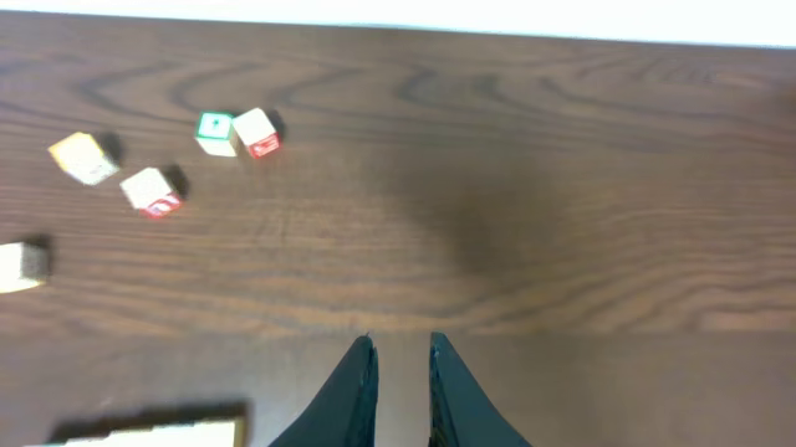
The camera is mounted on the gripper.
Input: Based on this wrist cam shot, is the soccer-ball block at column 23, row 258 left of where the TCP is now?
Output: yes
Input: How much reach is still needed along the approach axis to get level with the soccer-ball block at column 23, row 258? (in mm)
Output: I'd say 212 mm.
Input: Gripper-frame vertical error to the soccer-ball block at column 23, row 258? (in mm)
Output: Shift 93 mm down.
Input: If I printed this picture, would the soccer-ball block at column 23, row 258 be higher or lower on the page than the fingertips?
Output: The soccer-ball block at column 23, row 258 is higher in the picture.
